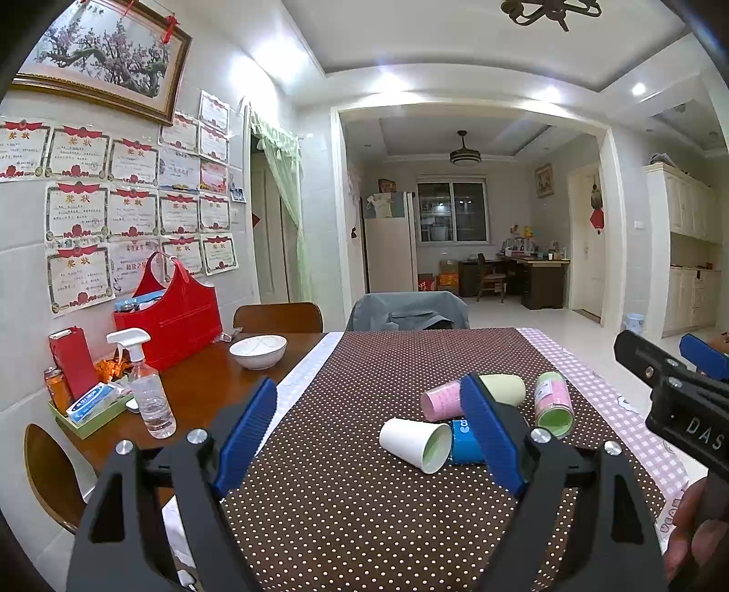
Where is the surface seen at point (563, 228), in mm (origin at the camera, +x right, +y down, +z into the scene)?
(2979, -1144, 3363)

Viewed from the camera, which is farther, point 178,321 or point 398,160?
point 398,160

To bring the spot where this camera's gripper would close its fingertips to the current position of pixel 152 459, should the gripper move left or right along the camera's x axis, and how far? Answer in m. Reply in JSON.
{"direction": "left", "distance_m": 0.066}

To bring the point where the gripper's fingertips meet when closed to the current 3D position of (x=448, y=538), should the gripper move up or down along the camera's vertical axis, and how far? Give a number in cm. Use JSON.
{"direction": "down", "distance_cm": 21.9}

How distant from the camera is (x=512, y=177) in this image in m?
4.391

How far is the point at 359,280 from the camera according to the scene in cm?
339.6

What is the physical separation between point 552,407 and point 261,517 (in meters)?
0.429

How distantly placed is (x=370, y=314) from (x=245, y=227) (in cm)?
96.9

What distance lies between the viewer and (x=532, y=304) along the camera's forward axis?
3545 mm

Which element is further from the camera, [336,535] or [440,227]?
[440,227]

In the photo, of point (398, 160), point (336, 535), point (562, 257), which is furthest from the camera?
point (398, 160)

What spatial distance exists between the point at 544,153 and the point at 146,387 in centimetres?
521.9

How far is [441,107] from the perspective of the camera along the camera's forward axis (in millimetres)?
2163

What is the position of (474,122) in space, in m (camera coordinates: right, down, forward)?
(1.438, -2.427, 2.961)

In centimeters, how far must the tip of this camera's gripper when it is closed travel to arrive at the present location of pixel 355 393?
46.5

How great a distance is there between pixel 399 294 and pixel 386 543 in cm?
104.8

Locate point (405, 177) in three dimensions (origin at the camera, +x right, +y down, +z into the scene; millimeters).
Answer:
(718, -2315, 4732)

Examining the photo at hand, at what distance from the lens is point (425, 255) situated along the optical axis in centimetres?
508.6

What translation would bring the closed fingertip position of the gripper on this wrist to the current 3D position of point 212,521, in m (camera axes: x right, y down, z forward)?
(-0.035, 0.015, -0.088)

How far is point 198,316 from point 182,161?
2.396 ft

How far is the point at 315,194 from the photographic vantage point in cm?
242.5

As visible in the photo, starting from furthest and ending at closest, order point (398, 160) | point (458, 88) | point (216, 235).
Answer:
point (398, 160), point (458, 88), point (216, 235)

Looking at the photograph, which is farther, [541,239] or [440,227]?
[440,227]

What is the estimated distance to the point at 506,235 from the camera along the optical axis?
15.497 ft

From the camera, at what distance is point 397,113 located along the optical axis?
233.4 centimetres

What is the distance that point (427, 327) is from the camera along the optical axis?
3.700 ft

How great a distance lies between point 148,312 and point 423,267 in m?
4.848
